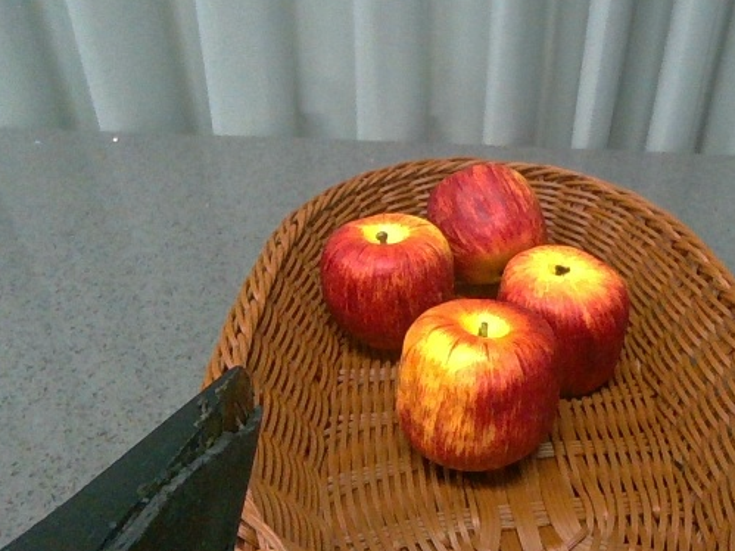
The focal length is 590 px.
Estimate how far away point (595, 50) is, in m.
0.60
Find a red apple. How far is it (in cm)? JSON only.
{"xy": [386, 265], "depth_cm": 29.1}
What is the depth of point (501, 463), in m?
0.24
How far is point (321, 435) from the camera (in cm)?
26.8
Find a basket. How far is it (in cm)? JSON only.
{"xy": [635, 501], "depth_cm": 24.3}
